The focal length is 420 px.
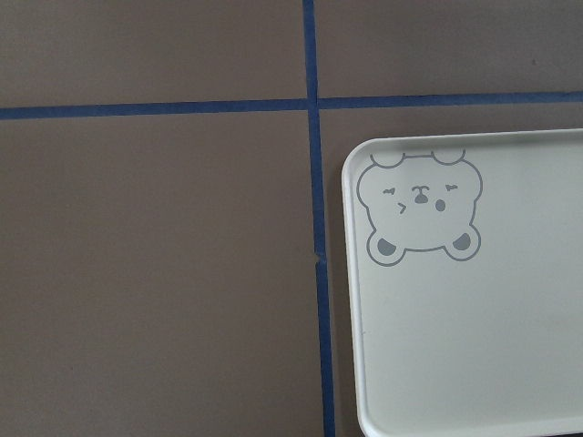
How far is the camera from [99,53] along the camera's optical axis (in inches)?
14.38

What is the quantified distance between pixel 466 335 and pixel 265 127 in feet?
0.835

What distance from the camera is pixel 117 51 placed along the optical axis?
0.366m

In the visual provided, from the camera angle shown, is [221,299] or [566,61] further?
[566,61]

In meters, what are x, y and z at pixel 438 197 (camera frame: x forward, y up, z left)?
(0.376, 0.021, -0.130)

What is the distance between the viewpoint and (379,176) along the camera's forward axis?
0.373 metres

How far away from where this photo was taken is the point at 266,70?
1.223 ft

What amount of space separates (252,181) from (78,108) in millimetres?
161

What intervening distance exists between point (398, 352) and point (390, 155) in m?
0.173

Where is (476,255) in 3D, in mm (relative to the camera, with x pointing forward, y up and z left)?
(376, -31, -164)

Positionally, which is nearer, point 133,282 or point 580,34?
point 133,282

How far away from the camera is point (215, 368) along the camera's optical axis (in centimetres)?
36.2

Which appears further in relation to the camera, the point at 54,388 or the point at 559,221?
the point at 559,221

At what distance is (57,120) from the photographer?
1.187 ft

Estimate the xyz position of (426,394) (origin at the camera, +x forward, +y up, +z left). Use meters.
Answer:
(0.368, -0.151, -0.117)

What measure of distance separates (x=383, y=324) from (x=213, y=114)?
235 millimetres

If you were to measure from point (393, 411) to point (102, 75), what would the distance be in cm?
38.4

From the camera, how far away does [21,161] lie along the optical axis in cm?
35.9

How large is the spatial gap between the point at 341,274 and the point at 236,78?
0.194 meters

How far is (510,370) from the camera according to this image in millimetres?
374

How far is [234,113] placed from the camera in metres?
0.370
